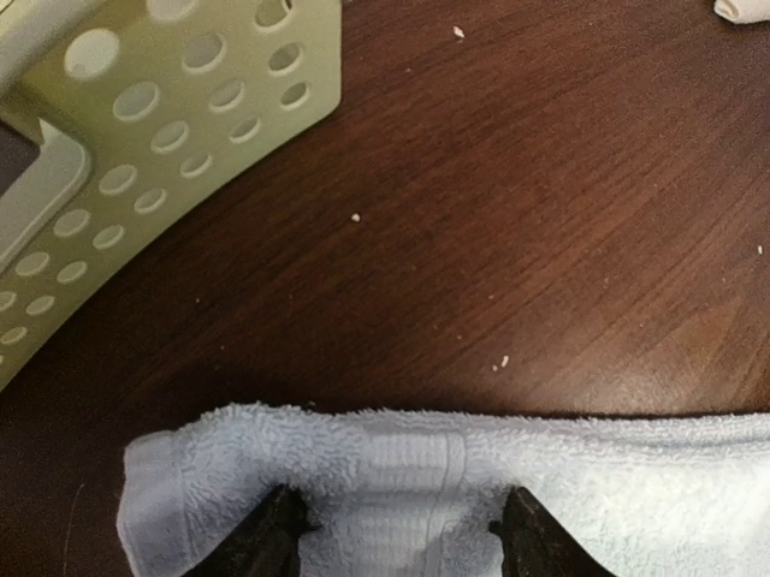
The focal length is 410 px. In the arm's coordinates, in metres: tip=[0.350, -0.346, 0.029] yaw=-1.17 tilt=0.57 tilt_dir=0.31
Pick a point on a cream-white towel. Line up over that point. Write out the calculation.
Cream-white towel: at (664, 498)
Going straight down, the gripper lands at: (398, 507)
Offset right in the image ~ 0.086 m
Offset up in the image ~ -0.009 m, ignoring height (the point only appears above the landing spot because of the viewpoint)
Image right, in the arm's axes = (cos(yaw), sin(yaw)) = (cos(-1.17), sin(-1.17)) = (0.390, -0.921)
Image up, in the arm's axes = (-sin(yaw), cos(yaw)) = (0.921, 0.390)
Move = offset right * image right + offset up * image up = 0.086 * (0.390, -0.921) + (-0.009) * (0.921, 0.390) = (0.025, -0.083) m
Target = tip + move = (0.350, -0.346) + (0.025, -0.083) = (0.375, -0.429) m
Length of the move = sqrt(0.025**2 + (-0.083)**2) = 0.087 m
Lined up to begin with (within 0.02 m)? 0.087 >= 0.02, so no
